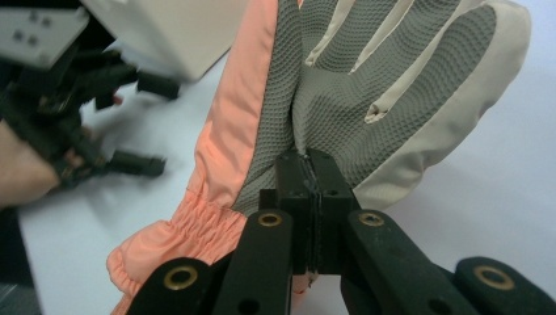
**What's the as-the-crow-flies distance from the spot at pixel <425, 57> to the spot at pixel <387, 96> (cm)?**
1.7 cm

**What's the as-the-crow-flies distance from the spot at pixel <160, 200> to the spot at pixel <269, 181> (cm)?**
14.9 cm

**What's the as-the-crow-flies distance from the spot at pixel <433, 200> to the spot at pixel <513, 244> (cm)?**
4.2 cm

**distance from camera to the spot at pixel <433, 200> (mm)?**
169 mm

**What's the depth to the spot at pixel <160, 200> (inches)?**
9.2 in

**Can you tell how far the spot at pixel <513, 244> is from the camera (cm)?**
14.6 cm

